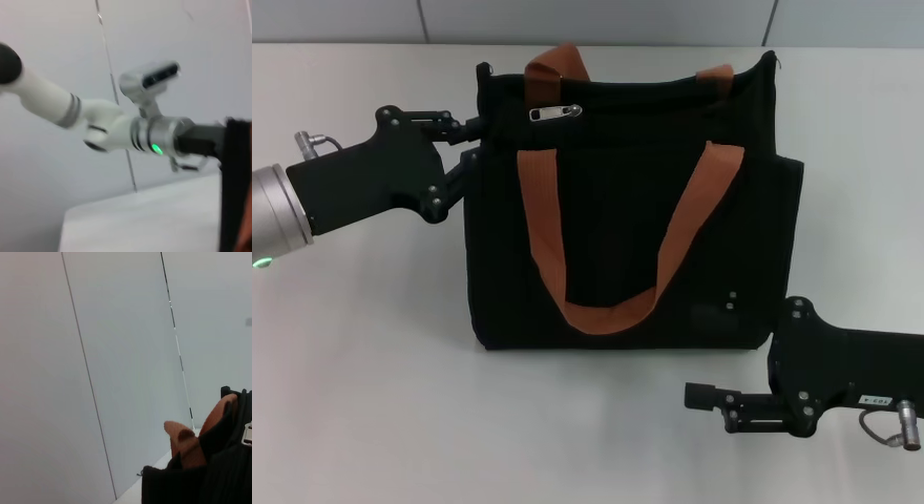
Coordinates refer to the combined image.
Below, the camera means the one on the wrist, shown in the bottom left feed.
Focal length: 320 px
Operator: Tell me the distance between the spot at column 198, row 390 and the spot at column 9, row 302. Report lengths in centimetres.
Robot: About 64.4 centimetres apart.
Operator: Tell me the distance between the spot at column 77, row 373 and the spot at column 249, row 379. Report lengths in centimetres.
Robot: About 53.0 centimetres apart.
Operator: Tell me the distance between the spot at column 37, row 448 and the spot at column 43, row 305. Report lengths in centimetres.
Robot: About 21.9 centimetres apart.
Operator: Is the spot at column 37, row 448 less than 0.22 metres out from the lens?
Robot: No.
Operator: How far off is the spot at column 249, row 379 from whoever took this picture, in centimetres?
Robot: 87.4 centimetres from the camera.
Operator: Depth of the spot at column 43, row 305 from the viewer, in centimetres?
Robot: Roughly 50.6 centimetres.
